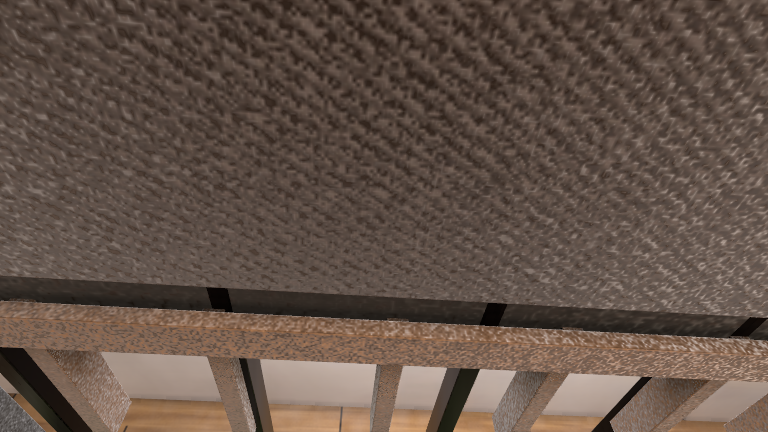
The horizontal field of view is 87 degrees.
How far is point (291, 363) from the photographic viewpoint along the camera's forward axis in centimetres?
137.2

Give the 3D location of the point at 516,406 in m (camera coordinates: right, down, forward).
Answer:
(0.173, 0.249, 0.532)

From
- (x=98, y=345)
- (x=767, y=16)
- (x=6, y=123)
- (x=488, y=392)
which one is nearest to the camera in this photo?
(x=767, y=16)

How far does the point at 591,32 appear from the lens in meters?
0.21

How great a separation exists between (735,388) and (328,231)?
1876 mm

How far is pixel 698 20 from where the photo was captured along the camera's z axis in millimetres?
203

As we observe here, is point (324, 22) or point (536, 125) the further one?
point (536, 125)

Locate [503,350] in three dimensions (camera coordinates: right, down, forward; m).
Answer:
(0.119, 0.134, 0.405)

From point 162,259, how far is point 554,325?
0.38 metres

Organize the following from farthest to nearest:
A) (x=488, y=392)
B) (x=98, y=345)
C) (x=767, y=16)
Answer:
1. (x=488, y=392)
2. (x=98, y=345)
3. (x=767, y=16)

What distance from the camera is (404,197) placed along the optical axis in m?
0.27

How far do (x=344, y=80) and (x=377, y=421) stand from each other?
17.89 inches

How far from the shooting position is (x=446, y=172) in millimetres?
260

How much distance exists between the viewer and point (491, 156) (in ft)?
0.83

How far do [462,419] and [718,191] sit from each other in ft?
5.01

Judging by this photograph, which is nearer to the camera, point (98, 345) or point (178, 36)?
point (178, 36)

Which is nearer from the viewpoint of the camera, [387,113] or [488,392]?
[387,113]

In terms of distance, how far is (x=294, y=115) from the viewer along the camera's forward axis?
0.24m

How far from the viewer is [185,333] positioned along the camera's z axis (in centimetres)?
38.7

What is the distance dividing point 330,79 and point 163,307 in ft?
1.04

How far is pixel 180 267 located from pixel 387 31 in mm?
235

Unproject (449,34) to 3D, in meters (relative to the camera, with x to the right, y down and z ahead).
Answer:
(0.033, -0.093, 0.208)

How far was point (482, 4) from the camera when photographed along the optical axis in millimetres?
199
